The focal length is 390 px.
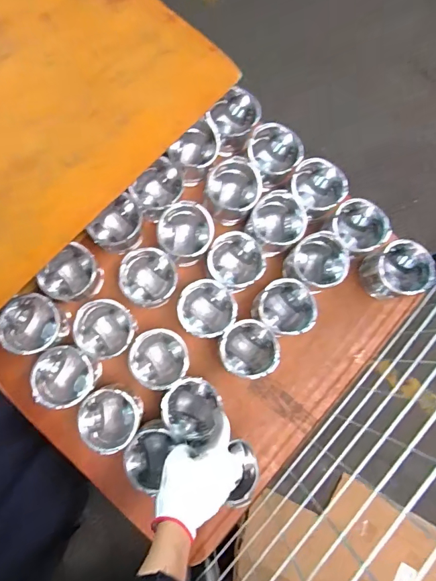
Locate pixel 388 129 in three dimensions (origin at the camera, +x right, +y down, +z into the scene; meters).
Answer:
(0.789, -0.750, 1.853)

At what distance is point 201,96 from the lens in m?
0.645

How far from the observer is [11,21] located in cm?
64.7

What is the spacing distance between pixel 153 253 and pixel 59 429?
0.342 meters

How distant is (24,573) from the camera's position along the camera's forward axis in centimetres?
46.5

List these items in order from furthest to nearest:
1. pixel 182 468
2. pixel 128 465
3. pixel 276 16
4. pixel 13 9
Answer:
pixel 276 16
pixel 13 9
pixel 128 465
pixel 182 468

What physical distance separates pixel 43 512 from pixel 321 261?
1.874 feet

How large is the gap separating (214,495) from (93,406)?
228 mm

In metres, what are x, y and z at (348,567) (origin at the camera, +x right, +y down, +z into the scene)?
(0.341, 0.725, 1.052)

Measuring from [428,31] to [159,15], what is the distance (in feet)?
4.805

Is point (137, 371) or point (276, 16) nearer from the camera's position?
point (137, 371)

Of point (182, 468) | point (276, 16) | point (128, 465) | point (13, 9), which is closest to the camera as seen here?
point (182, 468)

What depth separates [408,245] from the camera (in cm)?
67.1

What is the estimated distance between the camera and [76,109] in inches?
24.64

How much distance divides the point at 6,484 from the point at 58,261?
342 millimetres

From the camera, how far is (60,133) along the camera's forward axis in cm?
61.7

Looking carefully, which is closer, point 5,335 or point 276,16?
point 5,335

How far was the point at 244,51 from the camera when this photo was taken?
5.513 feet

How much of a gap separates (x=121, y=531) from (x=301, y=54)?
6.144 ft

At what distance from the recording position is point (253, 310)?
708 mm

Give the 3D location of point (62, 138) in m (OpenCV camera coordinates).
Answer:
(-0.248, -0.242, 0.614)

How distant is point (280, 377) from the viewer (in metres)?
0.695
